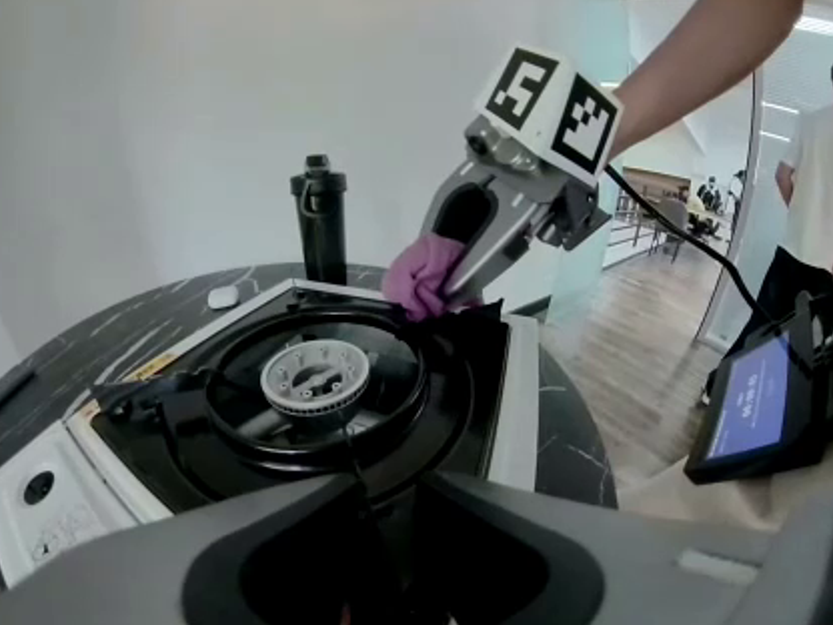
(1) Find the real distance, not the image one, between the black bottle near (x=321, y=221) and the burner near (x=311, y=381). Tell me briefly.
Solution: It's about 335 millimetres.
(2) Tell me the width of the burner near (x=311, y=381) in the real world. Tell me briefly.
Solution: Close to 67 millimetres.
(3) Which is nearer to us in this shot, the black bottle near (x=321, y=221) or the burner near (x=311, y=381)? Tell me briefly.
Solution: Looks like the burner.
